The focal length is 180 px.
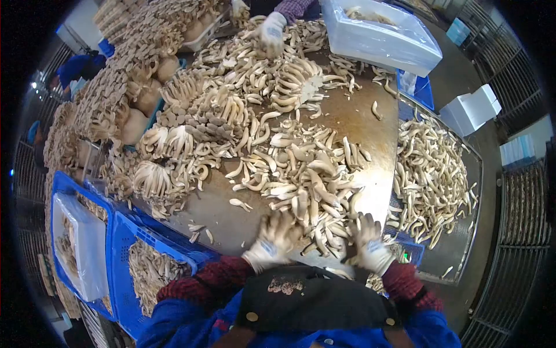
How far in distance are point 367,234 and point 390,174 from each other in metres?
0.22

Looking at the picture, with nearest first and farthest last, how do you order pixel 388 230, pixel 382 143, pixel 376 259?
pixel 376 259 < pixel 382 143 < pixel 388 230

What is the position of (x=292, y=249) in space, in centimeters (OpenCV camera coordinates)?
(2.1, 18.5, 47.3)

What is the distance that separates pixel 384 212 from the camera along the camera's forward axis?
1.587 ft

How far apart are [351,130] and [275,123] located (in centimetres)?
24.6

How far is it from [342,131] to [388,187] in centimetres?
23.2

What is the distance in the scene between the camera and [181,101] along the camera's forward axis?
0.46m

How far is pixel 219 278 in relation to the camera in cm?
32.5

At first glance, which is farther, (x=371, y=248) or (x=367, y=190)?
(x=367, y=190)

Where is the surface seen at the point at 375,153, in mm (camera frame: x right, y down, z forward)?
(289, -93, 518)

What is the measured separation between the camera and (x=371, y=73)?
580mm

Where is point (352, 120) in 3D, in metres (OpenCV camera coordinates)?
(0.225, -0.206, 0.539)

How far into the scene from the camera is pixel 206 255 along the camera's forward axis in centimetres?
46.1

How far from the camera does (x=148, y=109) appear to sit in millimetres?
487

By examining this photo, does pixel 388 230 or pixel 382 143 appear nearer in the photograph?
pixel 382 143

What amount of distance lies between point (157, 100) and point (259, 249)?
645 mm

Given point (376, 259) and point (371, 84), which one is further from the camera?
point (371, 84)

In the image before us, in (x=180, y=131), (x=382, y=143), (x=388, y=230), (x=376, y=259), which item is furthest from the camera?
(x=388, y=230)

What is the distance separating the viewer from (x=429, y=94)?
1.31 metres

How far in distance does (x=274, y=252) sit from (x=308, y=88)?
472 mm

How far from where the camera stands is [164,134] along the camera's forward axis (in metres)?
0.45

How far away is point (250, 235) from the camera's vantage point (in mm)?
496

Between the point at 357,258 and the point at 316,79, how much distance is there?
1.756ft
